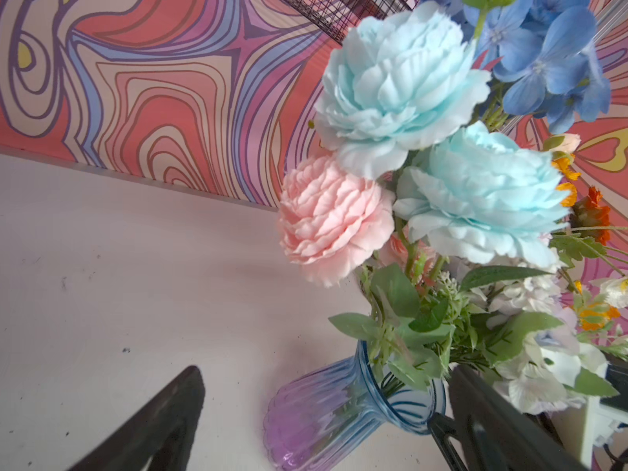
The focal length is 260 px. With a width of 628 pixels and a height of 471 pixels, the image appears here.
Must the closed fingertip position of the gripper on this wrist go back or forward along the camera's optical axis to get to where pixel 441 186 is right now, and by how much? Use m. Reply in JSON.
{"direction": "forward", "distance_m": 0.019}

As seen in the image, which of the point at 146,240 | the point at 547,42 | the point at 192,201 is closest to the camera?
the point at 547,42

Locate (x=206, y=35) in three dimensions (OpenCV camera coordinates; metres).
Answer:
(-0.168, -0.294, 0.418)

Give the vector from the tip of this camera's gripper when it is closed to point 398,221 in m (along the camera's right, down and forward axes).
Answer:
(0.047, -0.058, 0.059)

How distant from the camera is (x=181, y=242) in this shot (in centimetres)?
47.0

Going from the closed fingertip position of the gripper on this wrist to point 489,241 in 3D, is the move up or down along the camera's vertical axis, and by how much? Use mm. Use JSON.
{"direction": "up", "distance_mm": 47}

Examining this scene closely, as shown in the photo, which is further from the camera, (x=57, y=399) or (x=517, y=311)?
(x=57, y=399)

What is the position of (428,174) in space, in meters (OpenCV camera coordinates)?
(0.053, -0.027, 0.119)

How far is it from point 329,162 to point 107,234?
1.400 ft

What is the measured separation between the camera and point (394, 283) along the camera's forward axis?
6.55 inches

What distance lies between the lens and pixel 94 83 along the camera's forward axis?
0.417 meters

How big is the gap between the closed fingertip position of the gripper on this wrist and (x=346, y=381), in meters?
0.197

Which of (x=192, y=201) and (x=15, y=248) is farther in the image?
(x=192, y=201)

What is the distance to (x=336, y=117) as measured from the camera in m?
0.109

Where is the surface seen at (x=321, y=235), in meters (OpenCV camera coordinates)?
(0.004, 0.000, 0.123)

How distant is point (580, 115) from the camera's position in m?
0.185

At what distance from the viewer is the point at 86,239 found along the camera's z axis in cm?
39.2

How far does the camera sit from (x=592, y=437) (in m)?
0.184

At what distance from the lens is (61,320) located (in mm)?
321

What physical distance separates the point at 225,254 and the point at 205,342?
0.526 feet

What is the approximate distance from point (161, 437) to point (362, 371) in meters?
0.176

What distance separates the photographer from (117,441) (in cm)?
6.8

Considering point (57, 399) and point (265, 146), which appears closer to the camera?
point (57, 399)

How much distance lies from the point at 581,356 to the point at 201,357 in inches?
15.85

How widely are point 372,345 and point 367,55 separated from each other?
0.180 meters

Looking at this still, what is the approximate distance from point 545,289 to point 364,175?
178mm

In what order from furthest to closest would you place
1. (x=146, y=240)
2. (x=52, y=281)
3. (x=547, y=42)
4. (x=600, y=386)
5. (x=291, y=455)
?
1. (x=146, y=240)
2. (x=52, y=281)
3. (x=291, y=455)
4. (x=600, y=386)
5. (x=547, y=42)
